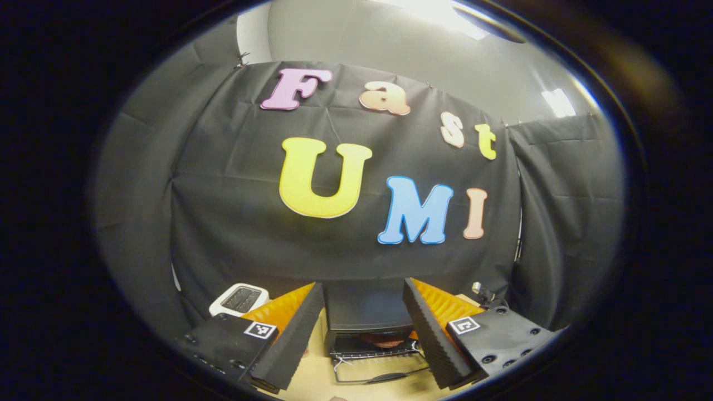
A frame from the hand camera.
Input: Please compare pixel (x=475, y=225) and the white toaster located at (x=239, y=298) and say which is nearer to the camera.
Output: the white toaster located at (x=239, y=298)
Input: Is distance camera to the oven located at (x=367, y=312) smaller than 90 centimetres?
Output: yes
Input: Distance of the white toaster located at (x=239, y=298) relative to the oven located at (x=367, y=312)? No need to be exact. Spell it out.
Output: thirty-nine centimetres
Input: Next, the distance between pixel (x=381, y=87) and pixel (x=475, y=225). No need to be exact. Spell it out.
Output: ninety-eight centimetres
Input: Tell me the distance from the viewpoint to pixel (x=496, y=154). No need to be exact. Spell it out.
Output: eighty-eight centimetres
